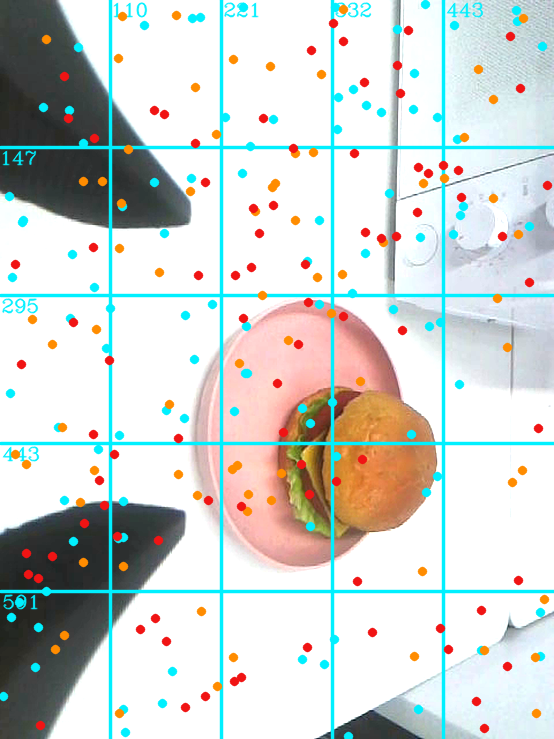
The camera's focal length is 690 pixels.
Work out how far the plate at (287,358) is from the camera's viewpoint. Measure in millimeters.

It's about 458 millimeters away.

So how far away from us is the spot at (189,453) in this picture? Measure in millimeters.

408 millimeters or so.

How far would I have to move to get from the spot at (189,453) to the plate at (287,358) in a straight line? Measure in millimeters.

Somewhere around 95 millimeters.

